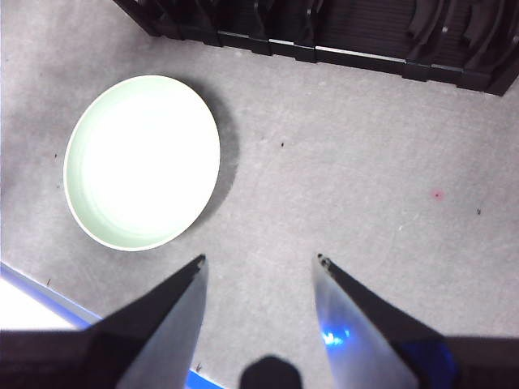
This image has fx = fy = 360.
The distance from the camera to the green plate at [142, 162] is 17.3 inches.
Side to side, the width of the green plate at [142, 162] is about 7.9 inches.
The rack at [341, 32] and the green plate at [142, 162] sit about 10.5 inches from each other.
